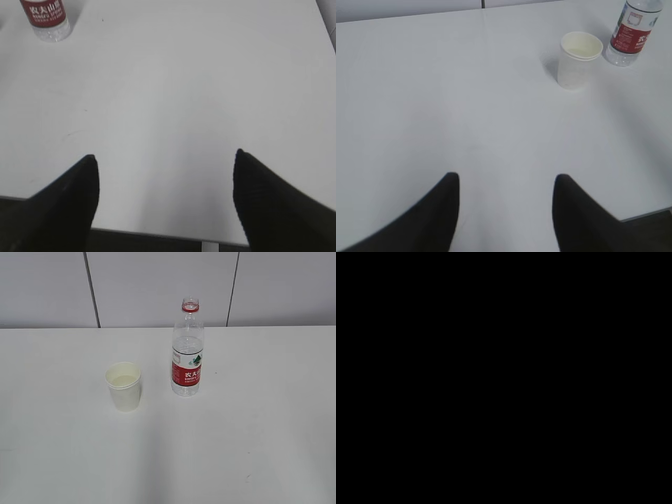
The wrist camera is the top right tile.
* **the cup at column 577, row 60 along-axis offset from the jaw tips:** 32.8 cm
* **the cup at column 577, row 60 in-plane end effector correction:** right: 11.6 cm, up: 0.8 cm
